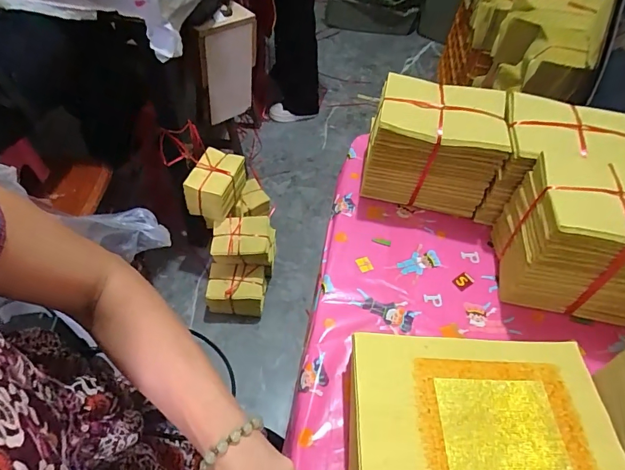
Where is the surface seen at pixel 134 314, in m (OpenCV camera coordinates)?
(-0.143, 0.064, 0.332)

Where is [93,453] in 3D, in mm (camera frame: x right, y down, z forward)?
(-165, 165, 312)

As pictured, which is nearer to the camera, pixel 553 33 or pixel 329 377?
pixel 329 377

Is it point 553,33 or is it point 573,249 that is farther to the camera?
point 553,33

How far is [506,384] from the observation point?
0.395 metres

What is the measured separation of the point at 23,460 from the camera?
0.213 metres

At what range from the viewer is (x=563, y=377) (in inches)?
15.76

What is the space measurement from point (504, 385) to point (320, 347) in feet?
0.609

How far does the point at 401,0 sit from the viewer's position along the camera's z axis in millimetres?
2188

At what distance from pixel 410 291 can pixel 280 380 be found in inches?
31.36

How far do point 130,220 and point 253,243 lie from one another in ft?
1.247

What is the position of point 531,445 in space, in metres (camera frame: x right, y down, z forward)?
(0.193, 0.185, 0.364)

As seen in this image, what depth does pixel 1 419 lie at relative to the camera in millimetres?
210

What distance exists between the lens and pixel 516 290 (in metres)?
0.480

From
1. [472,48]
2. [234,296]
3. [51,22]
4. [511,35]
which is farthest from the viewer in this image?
[472,48]

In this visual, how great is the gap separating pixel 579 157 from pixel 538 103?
8.7 cm

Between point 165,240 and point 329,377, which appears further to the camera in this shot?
point 165,240

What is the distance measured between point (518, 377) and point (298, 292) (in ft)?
3.239

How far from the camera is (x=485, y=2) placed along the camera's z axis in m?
1.503

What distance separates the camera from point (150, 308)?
1.120 feet

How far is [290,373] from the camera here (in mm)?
1190

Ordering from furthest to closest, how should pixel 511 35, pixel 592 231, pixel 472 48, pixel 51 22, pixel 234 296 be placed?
pixel 472 48, pixel 511 35, pixel 234 296, pixel 51 22, pixel 592 231

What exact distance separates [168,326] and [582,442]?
37.5 centimetres
